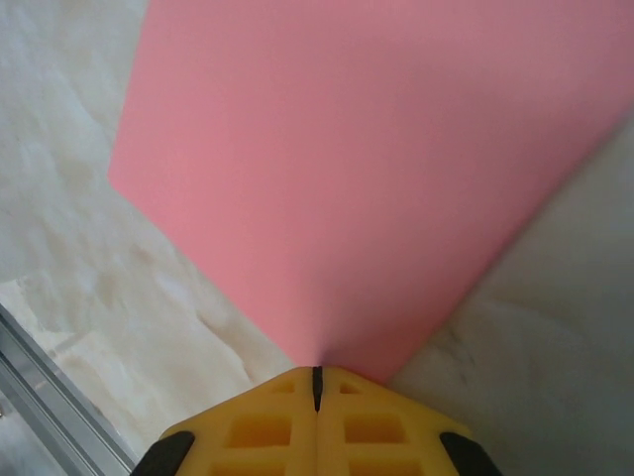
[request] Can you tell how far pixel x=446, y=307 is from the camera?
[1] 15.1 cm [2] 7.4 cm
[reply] 2
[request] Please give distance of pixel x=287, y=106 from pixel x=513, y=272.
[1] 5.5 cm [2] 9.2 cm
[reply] 1
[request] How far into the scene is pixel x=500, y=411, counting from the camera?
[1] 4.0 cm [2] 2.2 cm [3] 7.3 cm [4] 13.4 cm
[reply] 3
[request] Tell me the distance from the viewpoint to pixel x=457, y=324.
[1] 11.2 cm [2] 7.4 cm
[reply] 2
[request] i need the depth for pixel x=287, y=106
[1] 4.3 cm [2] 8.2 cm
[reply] 2
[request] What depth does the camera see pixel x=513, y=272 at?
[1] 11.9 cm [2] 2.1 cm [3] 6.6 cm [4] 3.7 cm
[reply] 3
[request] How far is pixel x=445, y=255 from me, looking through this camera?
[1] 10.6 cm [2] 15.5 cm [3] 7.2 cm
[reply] 3
